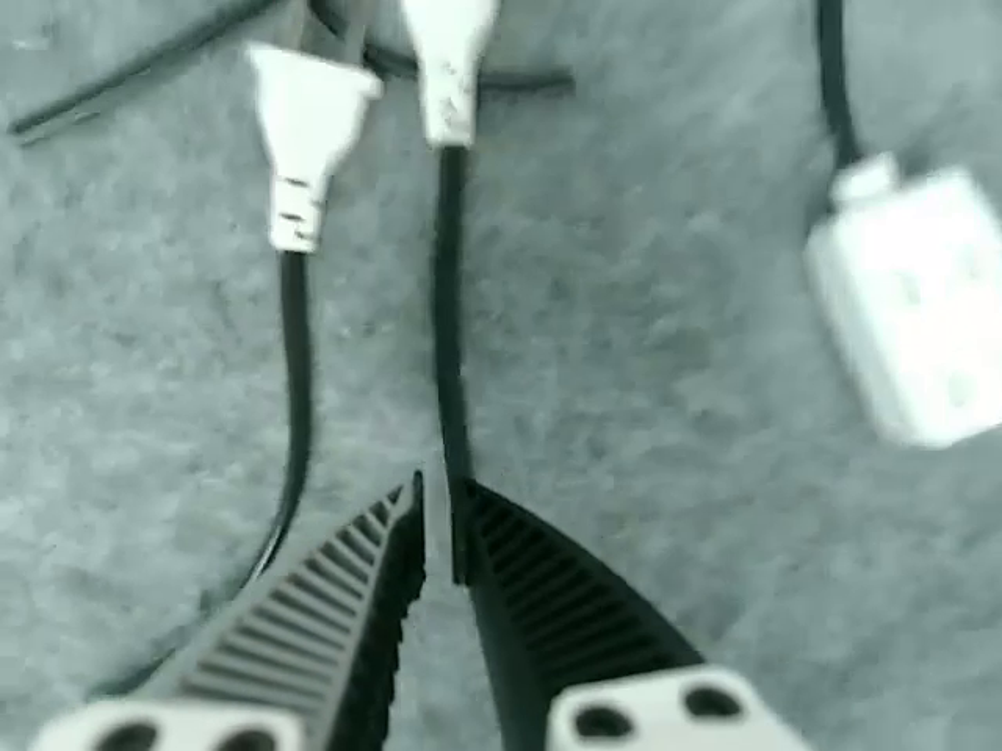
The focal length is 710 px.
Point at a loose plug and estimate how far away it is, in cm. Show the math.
Pixel: (309, 135)
Opposite edges: (270, 240), (317, 57)
Size in the image = √((317 − 270)² + (240 − 57)²) = 189 px
Physical size ≈ 3.2 cm
Distance = focal length × physical size ÷ size in the image = 710 × 3.2 ÷ 189 = 12.0 cm
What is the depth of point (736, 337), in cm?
13.2
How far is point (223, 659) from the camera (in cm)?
7.7
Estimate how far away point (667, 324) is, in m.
0.132
